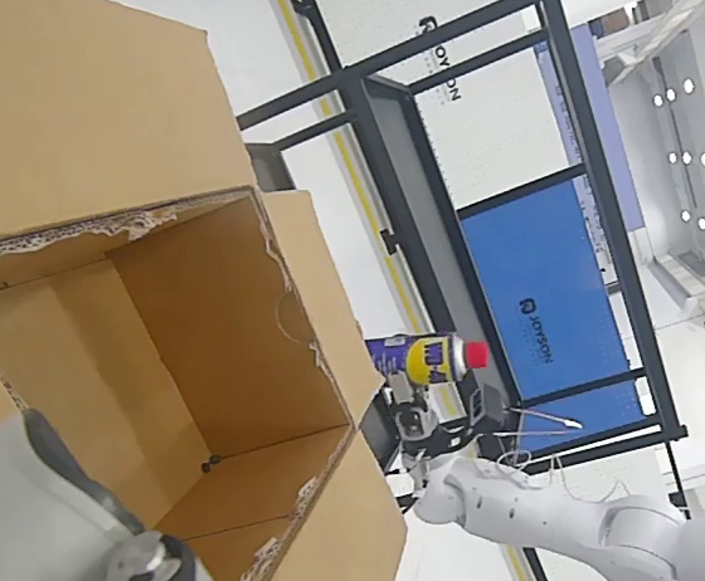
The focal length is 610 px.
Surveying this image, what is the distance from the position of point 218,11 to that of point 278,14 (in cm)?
62.0

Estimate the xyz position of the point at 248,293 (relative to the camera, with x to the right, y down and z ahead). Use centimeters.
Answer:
(-9.0, 0.4, 57.1)

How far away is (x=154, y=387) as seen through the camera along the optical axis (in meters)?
0.585

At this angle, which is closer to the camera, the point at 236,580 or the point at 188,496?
the point at 236,580

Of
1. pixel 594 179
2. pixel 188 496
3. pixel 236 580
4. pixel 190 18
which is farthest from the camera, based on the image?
pixel 190 18

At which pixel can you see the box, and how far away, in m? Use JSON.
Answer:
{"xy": [139, 345], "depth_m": 0.590}

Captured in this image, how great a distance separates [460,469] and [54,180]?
63.0 centimetres

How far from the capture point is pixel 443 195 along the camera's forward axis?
1.365m

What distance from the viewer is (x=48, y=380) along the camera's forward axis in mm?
491

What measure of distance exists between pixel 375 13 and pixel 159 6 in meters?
1.229

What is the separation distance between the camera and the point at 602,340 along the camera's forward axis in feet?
10.104

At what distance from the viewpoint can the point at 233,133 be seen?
533 millimetres

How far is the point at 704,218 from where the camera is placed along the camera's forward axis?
6044mm

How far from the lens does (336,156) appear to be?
11.093 feet

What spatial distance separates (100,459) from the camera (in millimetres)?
503

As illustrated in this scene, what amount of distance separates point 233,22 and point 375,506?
2500mm

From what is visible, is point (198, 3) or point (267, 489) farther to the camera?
point (198, 3)

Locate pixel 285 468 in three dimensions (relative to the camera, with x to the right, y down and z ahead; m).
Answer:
(-0.059, 0.153, 0.529)
